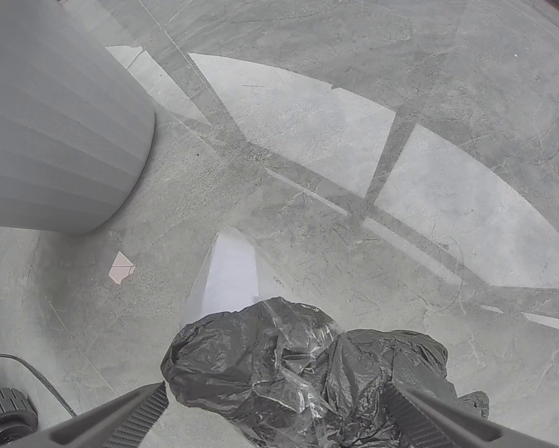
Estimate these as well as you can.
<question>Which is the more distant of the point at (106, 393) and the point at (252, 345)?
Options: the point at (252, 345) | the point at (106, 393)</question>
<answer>the point at (106, 393)</answer>
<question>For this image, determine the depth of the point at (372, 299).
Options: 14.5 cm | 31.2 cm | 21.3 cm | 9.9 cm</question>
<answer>14.5 cm</answer>
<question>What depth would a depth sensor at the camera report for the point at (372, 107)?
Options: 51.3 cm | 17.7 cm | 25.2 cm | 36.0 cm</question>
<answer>17.7 cm</answer>
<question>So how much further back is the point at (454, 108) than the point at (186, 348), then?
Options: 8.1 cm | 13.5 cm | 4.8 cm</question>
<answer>8.1 cm</answer>
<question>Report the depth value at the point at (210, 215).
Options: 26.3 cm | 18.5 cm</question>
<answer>18.5 cm</answer>
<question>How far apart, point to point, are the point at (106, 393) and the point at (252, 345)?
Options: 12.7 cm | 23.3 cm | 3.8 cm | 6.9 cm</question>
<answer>23.3 cm</answer>
